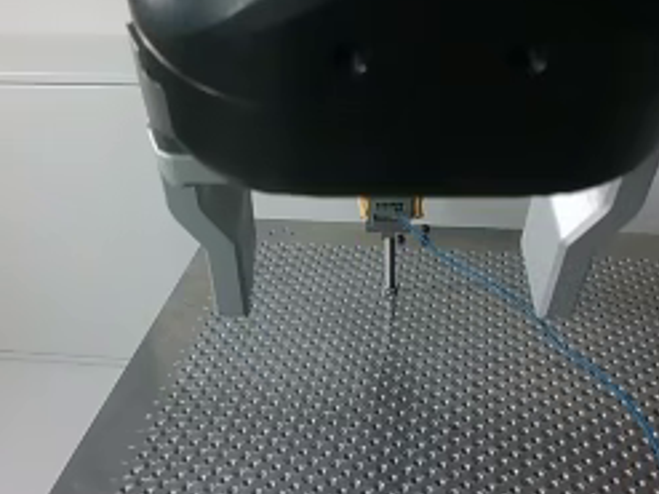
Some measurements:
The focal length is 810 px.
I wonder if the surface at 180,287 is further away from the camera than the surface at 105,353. Nope.
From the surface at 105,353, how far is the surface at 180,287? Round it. 104 cm.
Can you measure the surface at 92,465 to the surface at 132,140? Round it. 101 cm.
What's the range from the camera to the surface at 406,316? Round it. 88 cm.
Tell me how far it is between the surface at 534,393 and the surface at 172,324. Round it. 39 cm.
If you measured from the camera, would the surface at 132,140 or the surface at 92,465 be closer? The surface at 92,465.
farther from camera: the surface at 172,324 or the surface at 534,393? The surface at 172,324.
